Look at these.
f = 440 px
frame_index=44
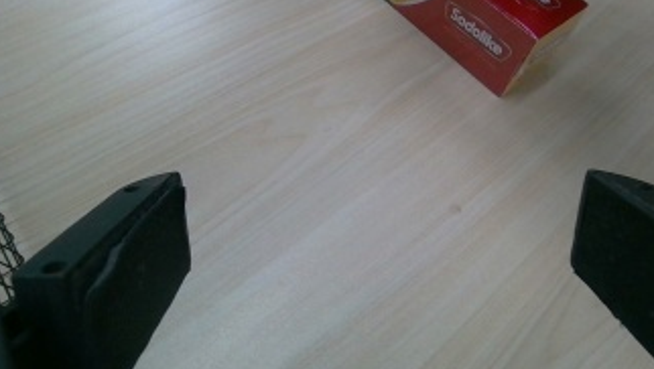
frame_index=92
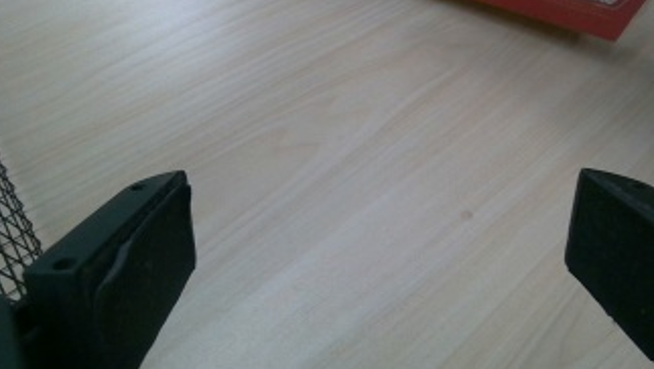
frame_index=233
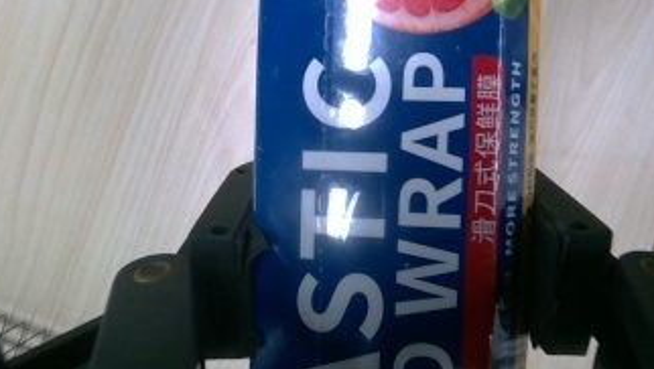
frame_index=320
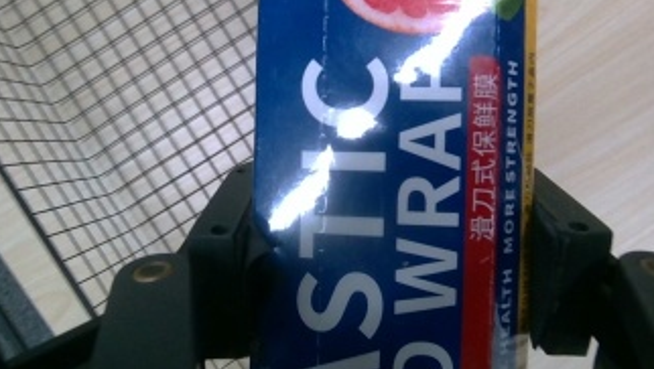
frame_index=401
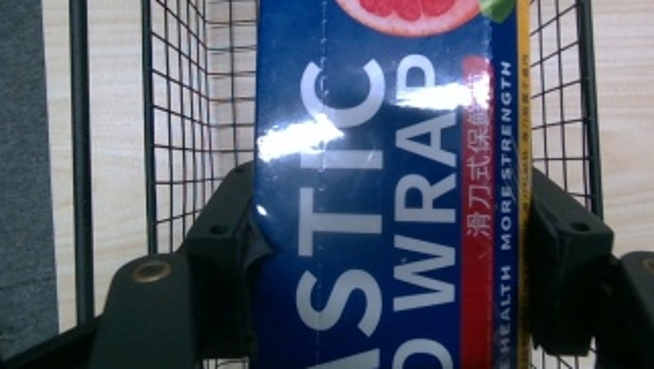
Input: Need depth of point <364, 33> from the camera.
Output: roughly 3in
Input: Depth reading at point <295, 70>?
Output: roughly 3in
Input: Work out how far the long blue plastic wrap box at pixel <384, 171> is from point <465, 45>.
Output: roughly 1in
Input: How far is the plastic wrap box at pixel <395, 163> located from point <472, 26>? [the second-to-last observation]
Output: roughly 1in
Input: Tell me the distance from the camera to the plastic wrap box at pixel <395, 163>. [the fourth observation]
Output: roughly 3in
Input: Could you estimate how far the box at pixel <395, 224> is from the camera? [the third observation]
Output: roughly 3in
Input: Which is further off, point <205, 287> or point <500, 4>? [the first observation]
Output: point <500, 4>
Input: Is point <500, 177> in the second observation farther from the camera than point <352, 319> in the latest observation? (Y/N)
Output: Y
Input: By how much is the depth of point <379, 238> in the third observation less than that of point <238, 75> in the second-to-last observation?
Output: 8in
